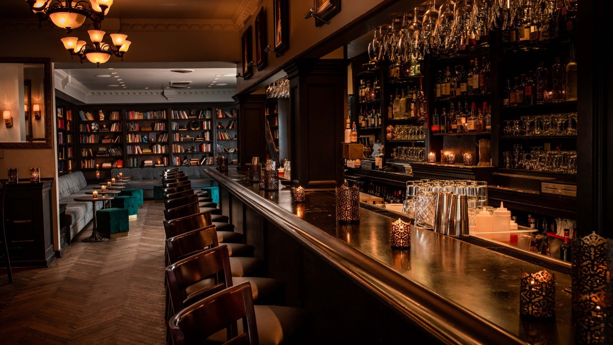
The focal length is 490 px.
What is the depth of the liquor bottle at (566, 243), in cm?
227.7
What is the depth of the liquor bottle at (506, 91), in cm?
480.9
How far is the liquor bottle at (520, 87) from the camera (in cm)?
462.1
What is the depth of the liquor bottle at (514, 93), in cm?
467.6
